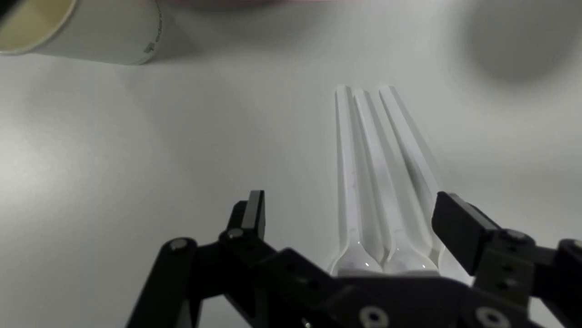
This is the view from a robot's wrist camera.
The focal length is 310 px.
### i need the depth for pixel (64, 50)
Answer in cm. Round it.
15 cm or so.

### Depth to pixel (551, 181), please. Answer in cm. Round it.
Around 20 cm.

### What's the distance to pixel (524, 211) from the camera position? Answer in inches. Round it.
The camera is 8 in from pixel (524, 211).

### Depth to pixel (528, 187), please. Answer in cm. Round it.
20 cm.

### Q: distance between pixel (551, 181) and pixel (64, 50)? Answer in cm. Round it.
~29 cm

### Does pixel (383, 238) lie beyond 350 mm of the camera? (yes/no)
No

